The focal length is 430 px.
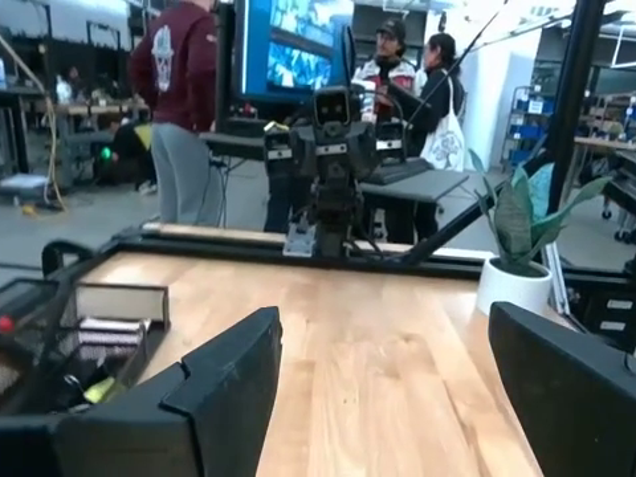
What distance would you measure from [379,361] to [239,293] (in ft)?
0.799

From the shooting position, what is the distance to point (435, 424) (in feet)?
1.284

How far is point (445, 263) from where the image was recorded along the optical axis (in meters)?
0.781

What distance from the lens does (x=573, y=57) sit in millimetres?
634

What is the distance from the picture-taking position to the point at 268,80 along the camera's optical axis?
4.462 ft

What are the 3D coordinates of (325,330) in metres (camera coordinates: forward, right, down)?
(0.548, 0.010, 0.118)

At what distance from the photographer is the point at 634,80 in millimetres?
4759

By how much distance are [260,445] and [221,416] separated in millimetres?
25

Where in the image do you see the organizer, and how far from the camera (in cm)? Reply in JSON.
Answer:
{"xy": [49, 347], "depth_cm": 36.7}

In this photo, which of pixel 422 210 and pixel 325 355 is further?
pixel 422 210

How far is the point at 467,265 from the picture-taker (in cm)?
78.4

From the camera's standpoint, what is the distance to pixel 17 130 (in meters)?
4.127

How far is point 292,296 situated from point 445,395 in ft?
0.904

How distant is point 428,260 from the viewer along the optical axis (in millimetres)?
775

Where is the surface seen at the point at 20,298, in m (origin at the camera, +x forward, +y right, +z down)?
(0.372, -0.249, 0.051)

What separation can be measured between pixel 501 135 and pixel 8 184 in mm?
5001

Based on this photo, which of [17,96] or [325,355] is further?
[17,96]

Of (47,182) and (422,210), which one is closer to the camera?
(422,210)
